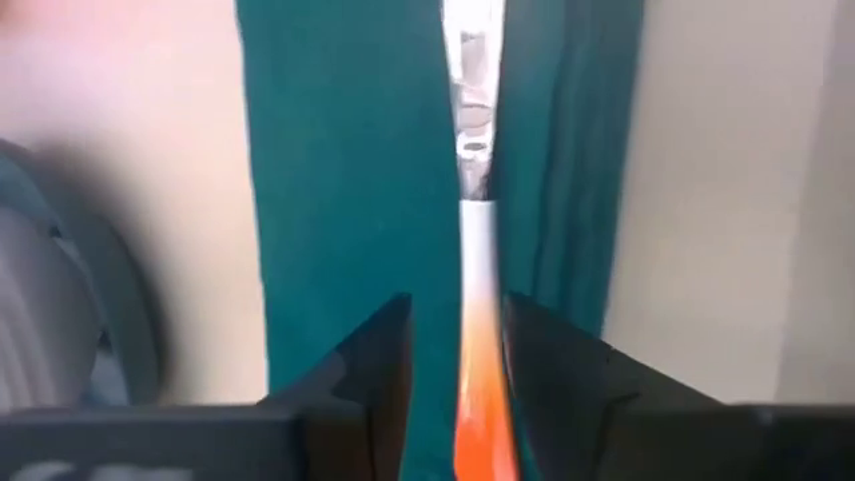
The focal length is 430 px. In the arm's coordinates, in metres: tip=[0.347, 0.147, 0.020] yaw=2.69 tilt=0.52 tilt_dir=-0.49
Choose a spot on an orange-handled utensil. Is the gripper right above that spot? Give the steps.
Orange-handled utensil: pixel (477, 336)
Spot straight below the gripper: (493, 285)
Error right in the picture ≈ -0.003 m
Error up in the picture ≈ -0.016 m
Picture right, in the arm's axes = (cos(yaw), sin(yaw)) = (cos(2.69), sin(2.69)) = (-0.900, 0.436)
Picture up, in the arm's axes = (-sin(yaw), cos(yaw)) = (-0.436, -0.900)
Move = error right * picture right + error up * picture up = -0.003 * (-0.900, 0.436) + (-0.016) * (-0.436, -0.900) = (0.010, 0.013) m
Target = tip + move = (0.347, 0.147) + (0.010, 0.013) = (0.357, 0.160) m
Length of the move = sqrt(0.010^2 + 0.013^2) = 0.016 m
Lined up (within 0.02 m)? 0.016 < 0.02, so yes
